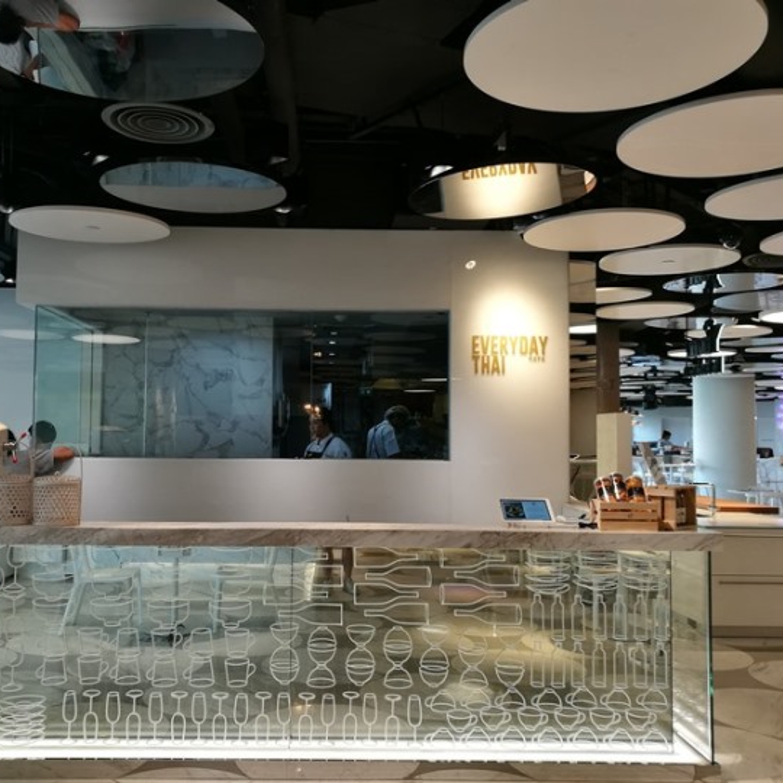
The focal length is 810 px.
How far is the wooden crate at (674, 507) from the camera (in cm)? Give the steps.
Edge pixels: (647, 499), (696, 499)
True size ~ 23.7 cm
Size in the image = 696 - 647 = 49 px
Distance = focal length * true size / size in the image = 810 * 23.7 / 49 = 391.8 cm
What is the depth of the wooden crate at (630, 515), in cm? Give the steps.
Edge pixels: (590, 513), (661, 515)
True size ~ 33.9 cm
Size in the image = sqrt((661 - 590)**2 + (515 - 513)**2) = 71 px
Distance = focal length * true size / size in the image = 810 * 33.9 / 71 = 386.7 cm
